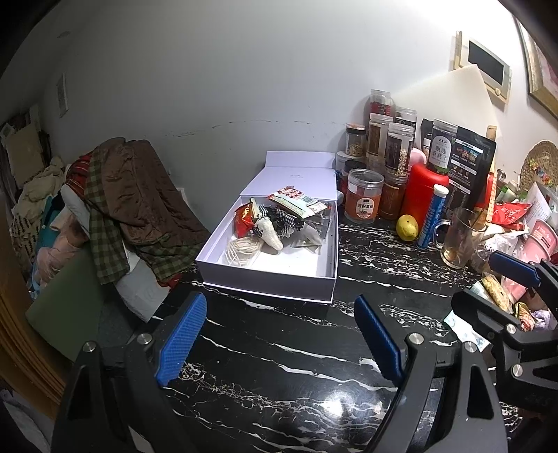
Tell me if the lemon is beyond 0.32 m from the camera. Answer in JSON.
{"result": true}
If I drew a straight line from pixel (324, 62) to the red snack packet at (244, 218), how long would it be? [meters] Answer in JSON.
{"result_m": 0.511}
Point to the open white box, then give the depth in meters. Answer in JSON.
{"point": [269, 289], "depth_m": 0.333}
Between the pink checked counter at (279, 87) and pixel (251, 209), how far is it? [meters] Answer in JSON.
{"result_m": null}
